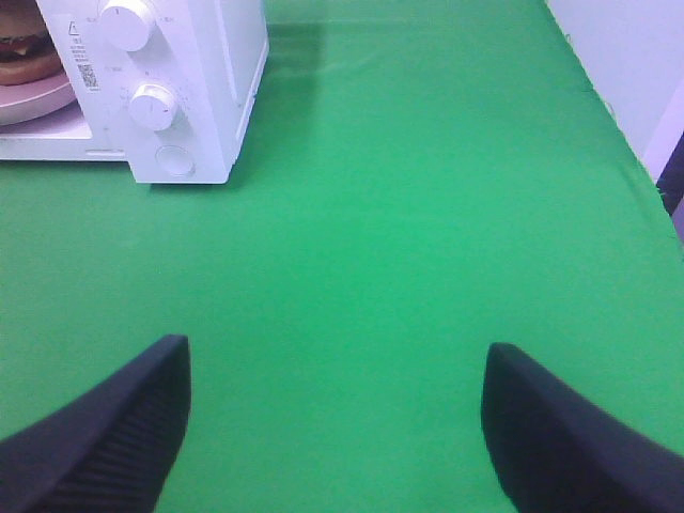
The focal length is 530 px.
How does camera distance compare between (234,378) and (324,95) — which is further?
(324,95)

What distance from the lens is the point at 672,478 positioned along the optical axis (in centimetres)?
7.3

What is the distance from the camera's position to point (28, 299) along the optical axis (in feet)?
1.475

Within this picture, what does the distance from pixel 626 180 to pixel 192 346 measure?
1.435ft

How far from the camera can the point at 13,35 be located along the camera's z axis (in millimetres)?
537

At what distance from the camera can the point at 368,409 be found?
1.220 ft

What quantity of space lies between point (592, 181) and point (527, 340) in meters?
0.214

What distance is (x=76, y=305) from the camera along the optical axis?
1.458 feet

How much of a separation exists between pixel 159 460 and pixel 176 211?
446mm

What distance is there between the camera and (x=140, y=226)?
0.509m

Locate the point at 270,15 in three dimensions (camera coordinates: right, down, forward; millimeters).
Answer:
(-109, -337, 817)

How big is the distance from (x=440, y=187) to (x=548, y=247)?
119 millimetres

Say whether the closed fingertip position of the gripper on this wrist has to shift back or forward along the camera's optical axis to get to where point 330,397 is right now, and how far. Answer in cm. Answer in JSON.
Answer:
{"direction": "forward", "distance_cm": 25.9}

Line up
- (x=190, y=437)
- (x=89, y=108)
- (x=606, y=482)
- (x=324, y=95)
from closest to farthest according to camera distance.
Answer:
(x=606, y=482)
(x=190, y=437)
(x=89, y=108)
(x=324, y=95)

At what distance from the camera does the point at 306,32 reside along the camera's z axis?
2.542ft

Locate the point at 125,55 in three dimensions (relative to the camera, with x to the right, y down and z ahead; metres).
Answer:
(-0.177, -0.149, 0.440)

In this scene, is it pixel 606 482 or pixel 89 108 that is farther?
pixel 89 108

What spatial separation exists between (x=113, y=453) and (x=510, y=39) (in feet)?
2.547

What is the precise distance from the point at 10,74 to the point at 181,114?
0.225 m

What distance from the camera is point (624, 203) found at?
0.511m

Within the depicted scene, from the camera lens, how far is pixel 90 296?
450mm

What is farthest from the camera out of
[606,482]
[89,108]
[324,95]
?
[324,95]

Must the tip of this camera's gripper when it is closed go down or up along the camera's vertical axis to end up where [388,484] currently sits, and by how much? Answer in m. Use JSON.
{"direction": "down", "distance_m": 0.124}

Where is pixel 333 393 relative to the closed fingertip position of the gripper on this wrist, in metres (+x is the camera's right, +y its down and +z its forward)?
(-0.006, 0.080, 0.261)

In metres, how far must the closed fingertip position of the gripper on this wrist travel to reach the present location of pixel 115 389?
0.050

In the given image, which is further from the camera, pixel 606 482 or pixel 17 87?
pixel 17 87

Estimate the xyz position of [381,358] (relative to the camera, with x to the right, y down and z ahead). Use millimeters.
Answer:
(29, 91, 400)
